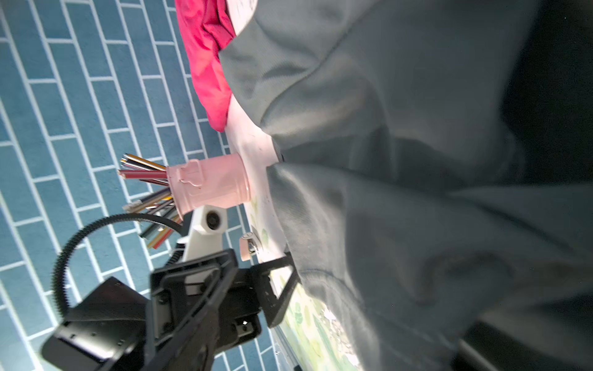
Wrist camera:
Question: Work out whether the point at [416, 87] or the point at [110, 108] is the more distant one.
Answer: the point at [110, 108]

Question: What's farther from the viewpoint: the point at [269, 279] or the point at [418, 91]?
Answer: the point at [269, 279]

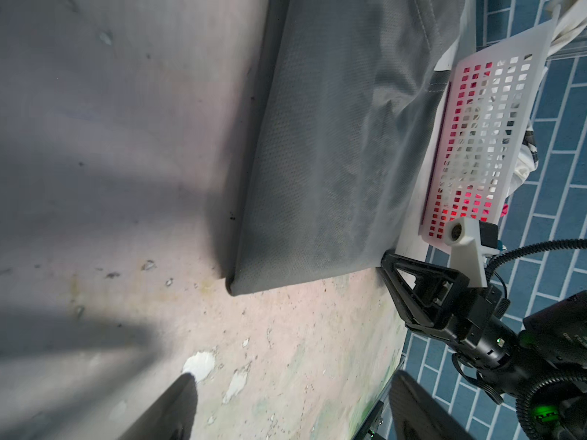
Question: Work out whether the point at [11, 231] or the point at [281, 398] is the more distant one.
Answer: the point at [281, 398]

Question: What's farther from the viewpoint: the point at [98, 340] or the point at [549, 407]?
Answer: the point at [549, 407]

